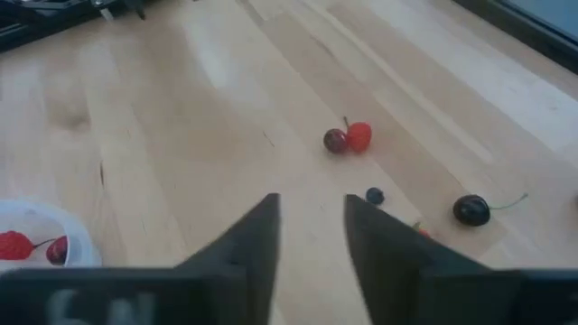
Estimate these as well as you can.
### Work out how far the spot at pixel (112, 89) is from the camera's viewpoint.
Approximately 14.4 inches

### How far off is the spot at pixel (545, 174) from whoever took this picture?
Approximately 10.1 inches

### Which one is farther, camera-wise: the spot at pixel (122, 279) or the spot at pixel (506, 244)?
The spot at pixel (506, 244)

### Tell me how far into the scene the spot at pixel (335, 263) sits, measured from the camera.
Approximately 9.3 inches

